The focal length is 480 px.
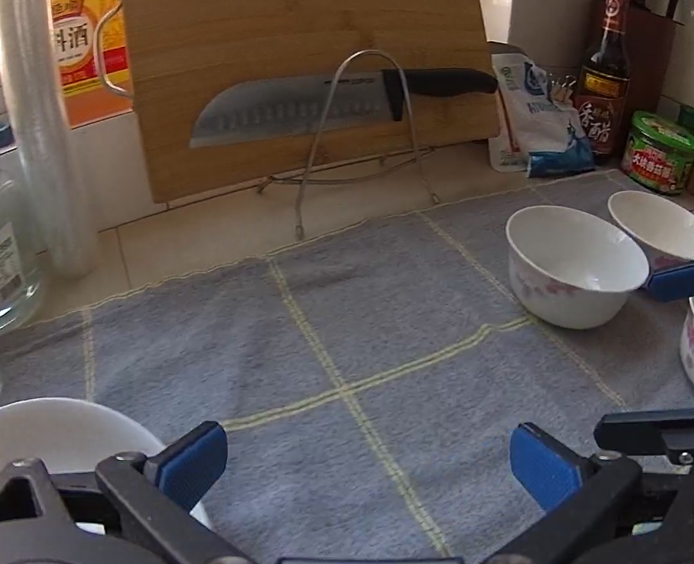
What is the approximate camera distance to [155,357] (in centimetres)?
29.0

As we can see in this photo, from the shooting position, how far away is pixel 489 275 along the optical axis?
368mm

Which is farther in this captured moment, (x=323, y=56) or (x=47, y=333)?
(x=323, y=56)

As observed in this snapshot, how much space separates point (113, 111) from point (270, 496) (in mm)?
343

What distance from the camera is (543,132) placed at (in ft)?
1.674

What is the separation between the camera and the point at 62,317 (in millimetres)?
319

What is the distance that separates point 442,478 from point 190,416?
0.143m

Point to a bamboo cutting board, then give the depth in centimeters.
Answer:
(304,51), 36.8 centimeters

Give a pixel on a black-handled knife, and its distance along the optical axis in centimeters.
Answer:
[343,105], 38.8 centimeters

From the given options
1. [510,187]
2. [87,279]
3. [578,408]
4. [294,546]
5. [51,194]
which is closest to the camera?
[294,546]

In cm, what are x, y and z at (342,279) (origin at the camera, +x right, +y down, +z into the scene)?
(-0.3, -0.2, 35.8)

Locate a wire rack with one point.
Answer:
(362, 134)

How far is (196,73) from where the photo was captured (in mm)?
333

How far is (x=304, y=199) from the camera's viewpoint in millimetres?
456

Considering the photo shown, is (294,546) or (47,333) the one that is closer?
(294,546)

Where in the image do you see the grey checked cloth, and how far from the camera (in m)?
[349, 333], 0.313 m

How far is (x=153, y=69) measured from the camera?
318 millimetres

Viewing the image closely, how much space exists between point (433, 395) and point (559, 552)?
0.715 ft

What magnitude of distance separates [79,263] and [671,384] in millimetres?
469

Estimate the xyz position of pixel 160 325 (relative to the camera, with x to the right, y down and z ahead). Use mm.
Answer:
(-129, 29, 315)

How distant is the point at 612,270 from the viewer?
0.330 m
